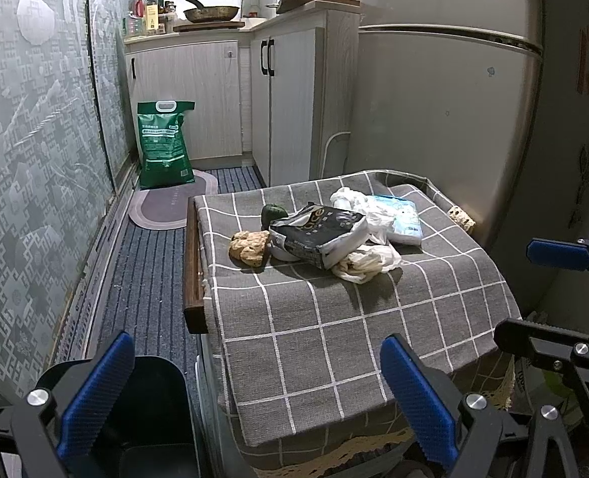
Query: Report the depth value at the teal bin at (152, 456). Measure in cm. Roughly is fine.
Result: 42 centimeters, roughly.
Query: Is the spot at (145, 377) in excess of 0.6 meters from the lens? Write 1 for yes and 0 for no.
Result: 0
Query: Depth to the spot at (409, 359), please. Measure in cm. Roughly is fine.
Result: Somewhere near 9 centimeters.
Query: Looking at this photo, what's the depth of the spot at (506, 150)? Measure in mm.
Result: 273 millimeters, roughly.
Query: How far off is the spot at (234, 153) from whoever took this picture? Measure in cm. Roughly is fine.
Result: Roughly 152 centimeters.
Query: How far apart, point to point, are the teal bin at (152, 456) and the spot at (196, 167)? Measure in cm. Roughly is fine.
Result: I get 135 centimeters.
